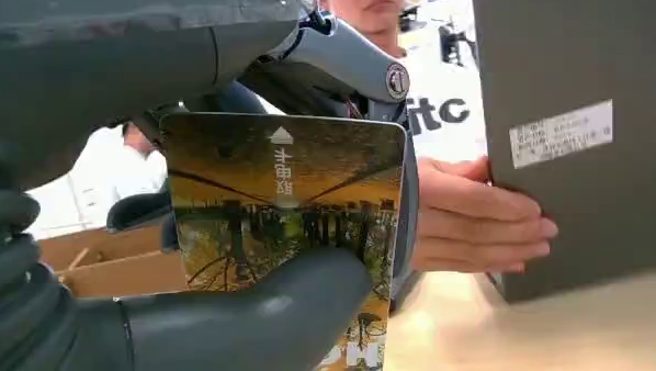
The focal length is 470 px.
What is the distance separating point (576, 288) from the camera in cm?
34.6

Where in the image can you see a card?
(282, 213)

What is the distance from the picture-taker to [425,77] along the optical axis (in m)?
0.903

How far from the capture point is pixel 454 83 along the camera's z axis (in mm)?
893

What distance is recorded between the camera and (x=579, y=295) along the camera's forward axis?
342mm

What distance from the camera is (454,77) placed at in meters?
0.898
